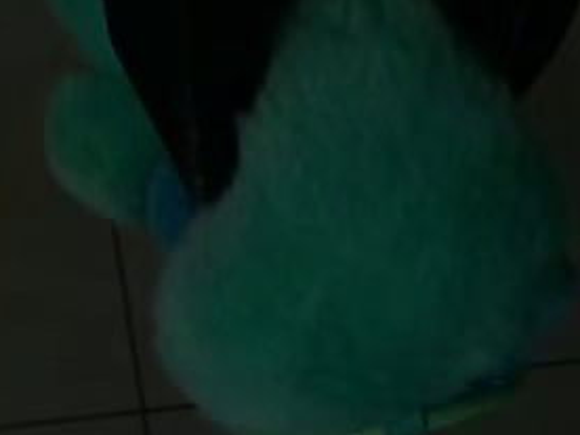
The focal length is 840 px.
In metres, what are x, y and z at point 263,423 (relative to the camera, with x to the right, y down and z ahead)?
(-0.002, 0.020, 0.079)

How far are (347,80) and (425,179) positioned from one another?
0.40 inches

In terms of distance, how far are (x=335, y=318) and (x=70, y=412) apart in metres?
0.700

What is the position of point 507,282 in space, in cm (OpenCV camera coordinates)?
(1.8, 0.6, 7.2)

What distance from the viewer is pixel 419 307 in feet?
0.234

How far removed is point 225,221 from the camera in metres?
0.076

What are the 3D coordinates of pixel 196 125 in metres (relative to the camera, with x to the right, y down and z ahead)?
(-0.008, -0.008, 0.074)

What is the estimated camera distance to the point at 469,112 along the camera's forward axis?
7.0 centimetres

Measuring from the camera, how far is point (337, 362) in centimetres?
7.4

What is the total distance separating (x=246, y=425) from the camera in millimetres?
82

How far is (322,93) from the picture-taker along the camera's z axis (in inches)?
2.76

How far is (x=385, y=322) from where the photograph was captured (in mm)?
72

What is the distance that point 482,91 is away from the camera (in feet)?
0.233

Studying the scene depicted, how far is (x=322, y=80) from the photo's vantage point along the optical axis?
0.230 ft

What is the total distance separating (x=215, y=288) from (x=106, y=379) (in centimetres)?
67.3

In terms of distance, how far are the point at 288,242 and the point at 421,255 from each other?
0.037 ft

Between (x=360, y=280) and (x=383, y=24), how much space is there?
21mm
